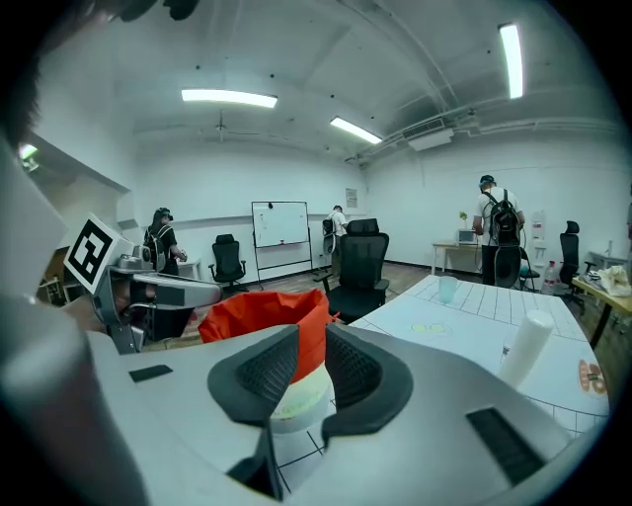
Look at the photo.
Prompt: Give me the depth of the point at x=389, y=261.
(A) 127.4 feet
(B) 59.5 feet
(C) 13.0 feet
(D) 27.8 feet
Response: (C)

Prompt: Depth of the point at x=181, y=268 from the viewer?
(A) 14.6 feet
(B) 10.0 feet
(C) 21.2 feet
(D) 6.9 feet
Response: (D)

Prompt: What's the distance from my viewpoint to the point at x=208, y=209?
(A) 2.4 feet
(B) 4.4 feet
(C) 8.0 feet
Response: (C)

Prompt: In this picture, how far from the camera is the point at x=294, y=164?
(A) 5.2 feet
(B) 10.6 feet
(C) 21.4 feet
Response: (B)

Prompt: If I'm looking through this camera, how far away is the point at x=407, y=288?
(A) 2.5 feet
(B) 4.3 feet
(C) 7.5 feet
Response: (C)

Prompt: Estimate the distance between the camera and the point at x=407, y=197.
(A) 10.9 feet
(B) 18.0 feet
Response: (A)

